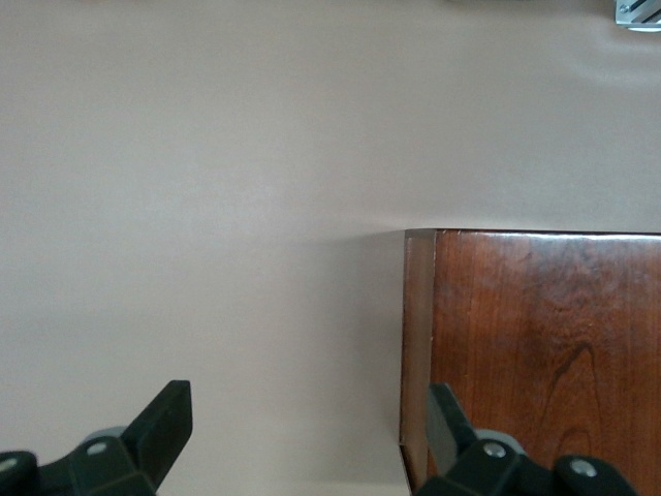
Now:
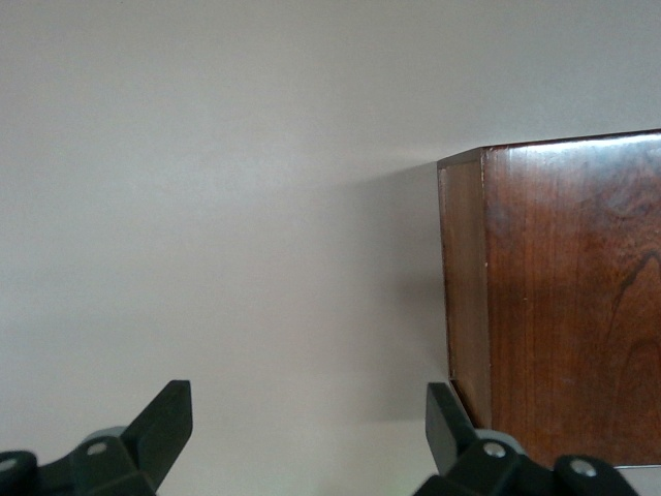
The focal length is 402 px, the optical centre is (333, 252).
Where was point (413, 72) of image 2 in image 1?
[391, 146]
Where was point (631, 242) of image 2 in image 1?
[567, 332]
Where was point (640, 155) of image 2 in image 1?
[578, 253]
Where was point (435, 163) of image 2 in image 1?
[403, 232]
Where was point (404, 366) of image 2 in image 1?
[356, 425]
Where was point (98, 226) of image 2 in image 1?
[72, 253]
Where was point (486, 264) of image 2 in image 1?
[432, 338]
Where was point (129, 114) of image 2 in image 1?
[120, 150]
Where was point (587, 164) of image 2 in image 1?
[530, 256]
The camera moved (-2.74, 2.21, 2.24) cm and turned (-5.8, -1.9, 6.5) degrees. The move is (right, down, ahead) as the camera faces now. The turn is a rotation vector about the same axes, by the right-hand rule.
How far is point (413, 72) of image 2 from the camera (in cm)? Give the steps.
In image 1: (391, 146)
Lens distortion: small
Corrected for the turn = (391, 146) rotated by (5.8, 1.9, -6.5) degrees = (392, 94)
Parallax in y = 94 - 72 = 22 px
Pixels from centre = 94 - 252 = -158 px
Depth = (focal length * move down - pixels from centre * move ahead) / parallax = (402 * 2.21 - (-158) * 2.24) / 22 = (888.42 - (-353.92)) / 22 = 1242.34 / 22 = 56.5 cm
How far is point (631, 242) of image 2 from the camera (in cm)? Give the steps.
In image 1: (567, 332)
Lens distortion: small
Corrected for the turn = (567, 332) rotated by (5.8, 1.9, -6.5) degrees = (588, 264)
Parallax in x = 588 - 631 = -43 px
Pixels from centre = 588 - 333 = 255 px
Depth = (focal length * move right - pixels from centre * move ahead) / parallax = (402 * (-2.74) - 255 * 2.24) / (-43) = (-1101.48 - 571.2) / (-43) = -1672.68 / (-43) = 38.9 cm
